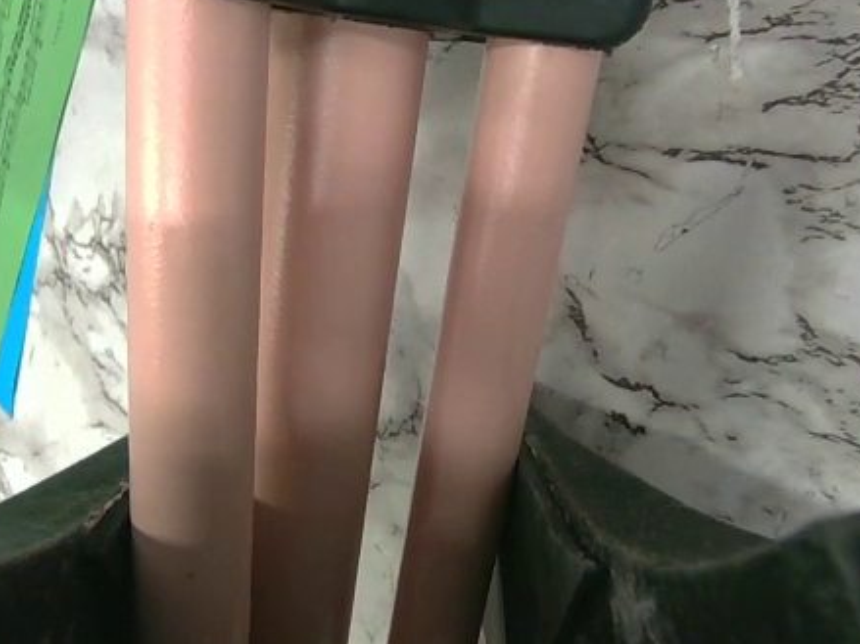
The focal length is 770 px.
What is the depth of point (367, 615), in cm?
17.3
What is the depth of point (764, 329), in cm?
11.8
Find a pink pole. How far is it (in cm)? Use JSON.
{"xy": [535, 87], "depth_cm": 8.2}
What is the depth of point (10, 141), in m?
0.312
